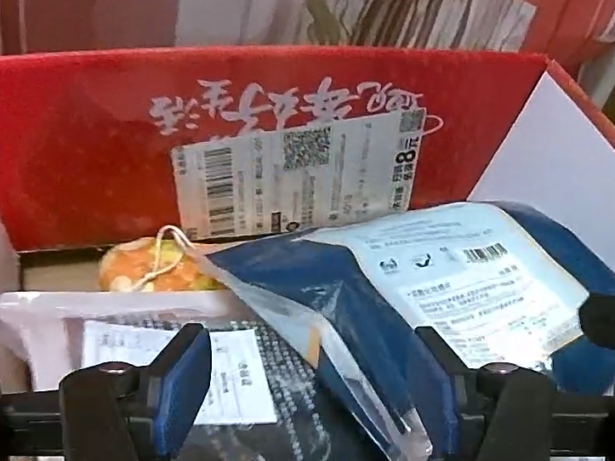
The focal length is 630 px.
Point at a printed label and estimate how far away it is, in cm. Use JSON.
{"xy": [333, 172], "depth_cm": 32.7}
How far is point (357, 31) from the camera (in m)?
0.50
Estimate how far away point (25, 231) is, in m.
0.29
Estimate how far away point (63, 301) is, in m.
0.24
